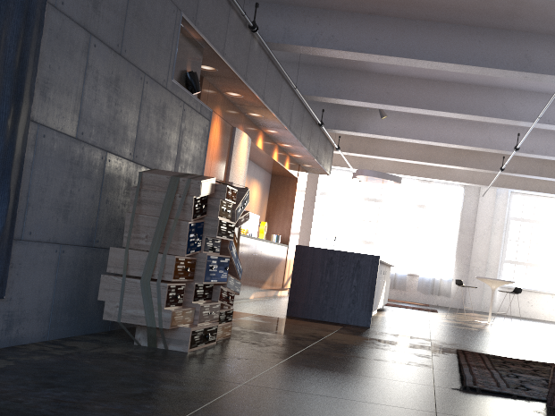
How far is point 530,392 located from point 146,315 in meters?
2.76

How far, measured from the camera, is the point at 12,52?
14.7 feet

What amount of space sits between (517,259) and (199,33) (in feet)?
59.4

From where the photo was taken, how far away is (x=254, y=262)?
13346 mm

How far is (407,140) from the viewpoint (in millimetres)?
15867

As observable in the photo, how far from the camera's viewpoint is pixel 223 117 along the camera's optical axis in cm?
1052

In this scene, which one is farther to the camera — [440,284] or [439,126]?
[440,284]

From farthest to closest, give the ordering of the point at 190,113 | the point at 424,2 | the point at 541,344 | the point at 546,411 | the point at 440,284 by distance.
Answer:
the point at 440,284
the point at 541,344
the point at 424,2
the point at 190,113
the point at 546,411

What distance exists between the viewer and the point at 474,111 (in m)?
12.7

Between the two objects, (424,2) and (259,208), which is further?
(259,208)

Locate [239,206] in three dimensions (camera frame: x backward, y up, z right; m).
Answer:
(-6.65, 0.01, -0.30)

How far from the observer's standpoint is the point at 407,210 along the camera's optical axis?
24050 millimetres

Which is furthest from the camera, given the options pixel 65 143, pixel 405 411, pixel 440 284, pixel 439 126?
pixel 440 284

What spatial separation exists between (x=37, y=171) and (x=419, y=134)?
11599mm

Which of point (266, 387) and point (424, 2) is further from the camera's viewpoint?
point (424, 2)

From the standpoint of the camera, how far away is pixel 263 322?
8.97 metres

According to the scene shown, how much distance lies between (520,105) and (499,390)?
8.12 m

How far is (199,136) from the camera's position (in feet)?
26.2

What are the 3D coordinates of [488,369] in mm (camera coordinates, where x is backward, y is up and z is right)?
(-6667, -1406, 1831)

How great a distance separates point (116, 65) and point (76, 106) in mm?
662

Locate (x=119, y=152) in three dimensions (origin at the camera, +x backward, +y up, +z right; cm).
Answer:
(-612, 41, -116)

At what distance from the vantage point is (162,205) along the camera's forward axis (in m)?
5.81

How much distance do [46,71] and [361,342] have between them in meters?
4.38
